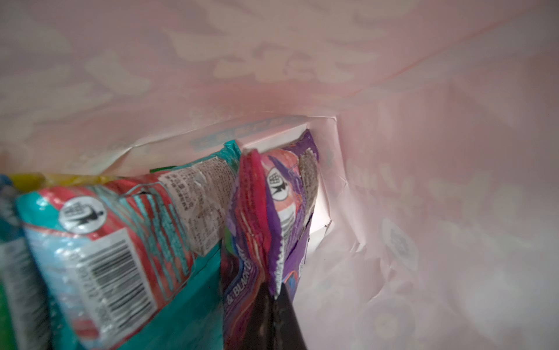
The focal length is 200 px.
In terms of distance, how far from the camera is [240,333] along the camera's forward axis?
8.8 cm

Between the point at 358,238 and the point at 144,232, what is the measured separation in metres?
0.195

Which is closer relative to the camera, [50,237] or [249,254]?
[50,237]

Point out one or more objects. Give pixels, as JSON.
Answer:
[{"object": "creased paper bag", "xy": [393, 151]}, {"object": "purple packet", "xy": [284, 212]}]

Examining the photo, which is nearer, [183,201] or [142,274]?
[142,274]

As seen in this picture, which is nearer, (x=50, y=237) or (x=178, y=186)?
(x=50, y=237)

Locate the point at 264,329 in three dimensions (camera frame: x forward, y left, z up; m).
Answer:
(0.065, 0.004, -0.046)

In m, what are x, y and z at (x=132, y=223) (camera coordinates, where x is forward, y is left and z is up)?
(0.074, 0.055, -0.015)

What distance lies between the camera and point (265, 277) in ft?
0.283

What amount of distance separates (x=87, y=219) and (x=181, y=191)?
0.118 feet

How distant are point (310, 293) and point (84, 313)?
171mm

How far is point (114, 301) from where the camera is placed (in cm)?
6.7

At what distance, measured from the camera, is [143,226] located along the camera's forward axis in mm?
78

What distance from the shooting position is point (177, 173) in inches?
3.93

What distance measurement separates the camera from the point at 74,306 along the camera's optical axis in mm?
62

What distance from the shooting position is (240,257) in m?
0.091

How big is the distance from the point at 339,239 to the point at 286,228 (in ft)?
0.490

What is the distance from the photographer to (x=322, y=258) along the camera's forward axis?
0.208 meters
